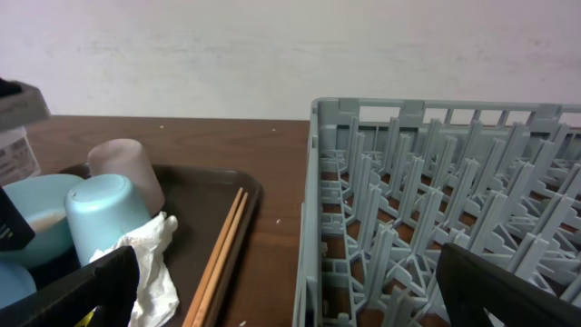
If we only count the gripper's forward direction, how far is the brown tray at (201,190) from the fingertips in m? Tell me briefly.
0.277 metres from the fingertips.
Relative to the gripper, is the brown tray at (201,190) on the left? True or false?
true
